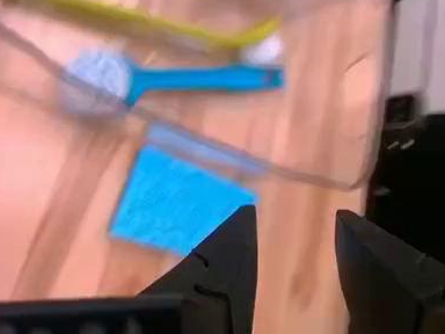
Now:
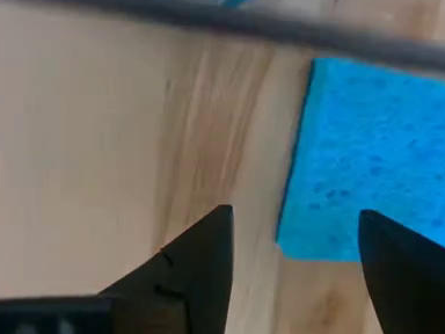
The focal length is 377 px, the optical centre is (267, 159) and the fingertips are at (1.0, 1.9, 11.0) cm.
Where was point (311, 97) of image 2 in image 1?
[135, 166]
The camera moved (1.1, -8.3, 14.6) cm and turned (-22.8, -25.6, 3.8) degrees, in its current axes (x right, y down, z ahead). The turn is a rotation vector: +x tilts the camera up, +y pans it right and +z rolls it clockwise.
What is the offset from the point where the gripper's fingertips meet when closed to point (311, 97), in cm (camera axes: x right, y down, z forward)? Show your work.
In image 1: (135, 166)
Lens distortion: small
Without the rotation = (135, 166) rotated by (22.8, 25.6, -3.8) degrees = (303, 14)
Disparity in y = 14 − 97 = -83 px
Pixels from centre = 14 − 159 = -145 px
Depth = (focal length × move down − pixels from centre × move ahead) / disparity = (377 × (-8.3) − (-145) × 14.6) / (-83) = (-3129.1 − (-2117)) / (-83) = -1012.1 / (-83) = 12.2 cm
Right of the camera = (x − centre x) × depth / focal length = (311 − 267) × 12.2 / 377 = 1.4 cm
Down from the camera = (y − centre y) × depth / focal length = (97 − 159) × 12.2 / 377 = -2.0 cm
From the fingertips = (right, down, depth) − fingertips = (1.4, -2.0, 12.2) − (1.0, 1.9, 11.0) = (0.4, -3.9, 1.2) cm
Would the fingertips close on that exact spot? no
